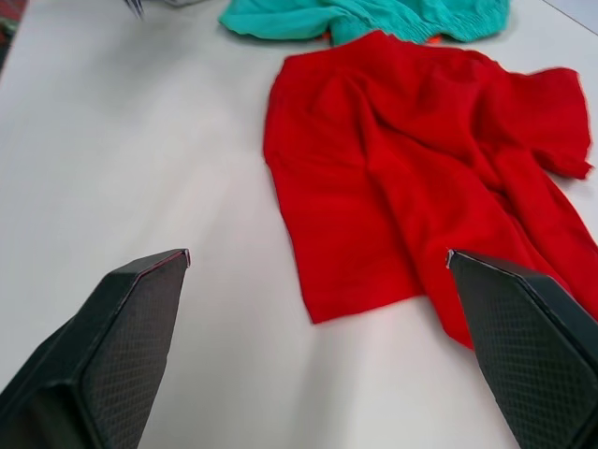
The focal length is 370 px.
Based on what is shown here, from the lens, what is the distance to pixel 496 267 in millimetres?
79

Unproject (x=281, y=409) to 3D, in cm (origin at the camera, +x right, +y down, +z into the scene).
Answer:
(-0.8, 8.7, 17.2)

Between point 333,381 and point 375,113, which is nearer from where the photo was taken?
point 333,381

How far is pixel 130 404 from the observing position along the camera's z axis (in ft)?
0.215

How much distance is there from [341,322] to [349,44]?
0.773 ft

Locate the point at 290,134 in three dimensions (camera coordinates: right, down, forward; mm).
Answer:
(-6, -66, 264)

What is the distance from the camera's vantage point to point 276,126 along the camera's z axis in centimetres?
26.5

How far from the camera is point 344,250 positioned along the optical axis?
22.0cm

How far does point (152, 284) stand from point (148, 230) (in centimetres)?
16.1

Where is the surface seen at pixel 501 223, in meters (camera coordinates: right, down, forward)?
(0.120, -0.001, 0.214)

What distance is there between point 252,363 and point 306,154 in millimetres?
143

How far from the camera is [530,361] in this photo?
0.067 meters

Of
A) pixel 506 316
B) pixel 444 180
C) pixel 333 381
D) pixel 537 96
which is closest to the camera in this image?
pixel 506 316

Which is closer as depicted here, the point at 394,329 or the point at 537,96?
the point at 394,329

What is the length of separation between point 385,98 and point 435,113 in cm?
4.3

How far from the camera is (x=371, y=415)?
174mm

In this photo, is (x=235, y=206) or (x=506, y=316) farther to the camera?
(x=235, y=206)

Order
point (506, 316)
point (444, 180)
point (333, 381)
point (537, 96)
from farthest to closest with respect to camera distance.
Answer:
point (537, 96) > point (444, 180) > point (333, 381) > point (506, 316)

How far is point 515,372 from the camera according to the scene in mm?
71

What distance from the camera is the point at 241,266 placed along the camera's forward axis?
215mm

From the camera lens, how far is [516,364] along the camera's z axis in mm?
71

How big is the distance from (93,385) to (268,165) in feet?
0.682

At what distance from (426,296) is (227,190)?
14.4 centimetres
